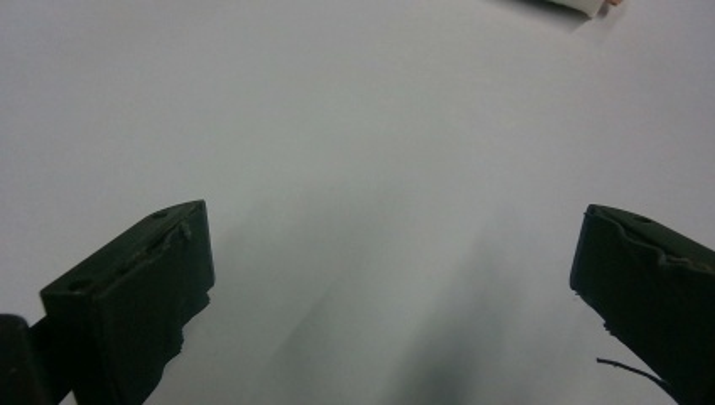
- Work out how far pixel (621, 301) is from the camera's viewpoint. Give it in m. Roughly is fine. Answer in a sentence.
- The distance from the camera to pixel (621, 301) comes out to 0.08 m.
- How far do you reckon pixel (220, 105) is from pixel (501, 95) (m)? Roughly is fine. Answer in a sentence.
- Going straight from pixel (220, 105) to pixel (501, 95) covers 0.14 m.
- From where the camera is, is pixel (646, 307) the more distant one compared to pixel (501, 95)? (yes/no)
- no
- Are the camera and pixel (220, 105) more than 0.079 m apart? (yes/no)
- yes
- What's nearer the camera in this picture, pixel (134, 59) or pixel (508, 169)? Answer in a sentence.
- When pixel (134, 59) and pixel (508, 169) are compared by distance to the camera, the closer is pixel (508, 169).
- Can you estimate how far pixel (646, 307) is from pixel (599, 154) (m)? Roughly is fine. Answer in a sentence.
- The segment joining pixel (599, 154) and pixel (646, 307) has a length of 0.12 m.
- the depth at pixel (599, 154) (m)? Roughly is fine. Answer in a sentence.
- Pixel (599, 154) lies at roughly 0.17 m from the camera.
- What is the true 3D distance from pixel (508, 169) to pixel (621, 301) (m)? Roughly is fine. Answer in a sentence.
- Pixel (621, 301) lies at a distance from pixel (508, 169) of about 0.09 m.
